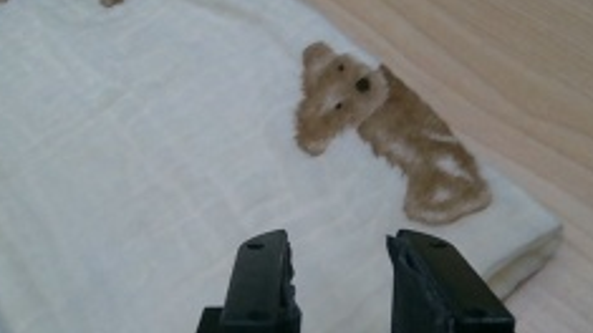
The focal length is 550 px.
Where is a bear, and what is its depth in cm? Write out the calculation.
Position in the image: (357, 97)
Endpoints: (304, 83), (490, 201)
Span in the image = sqrt((490 - 304)^2 + (201 - 83)^2) = 220 px
Actual span: about 7.5 cm
Distance from the camera = focal length * actual span / span in the image = 550 * 7.5 / 220 = 18.8 cm
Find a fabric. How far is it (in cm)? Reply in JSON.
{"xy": [89, 117], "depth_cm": 19.5}
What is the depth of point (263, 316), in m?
0.074
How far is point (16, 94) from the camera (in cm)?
20.4
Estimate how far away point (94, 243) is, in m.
0.170
